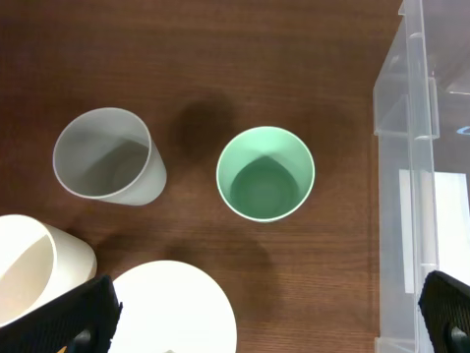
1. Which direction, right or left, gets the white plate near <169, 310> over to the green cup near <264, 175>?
right
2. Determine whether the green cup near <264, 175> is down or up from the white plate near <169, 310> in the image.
up
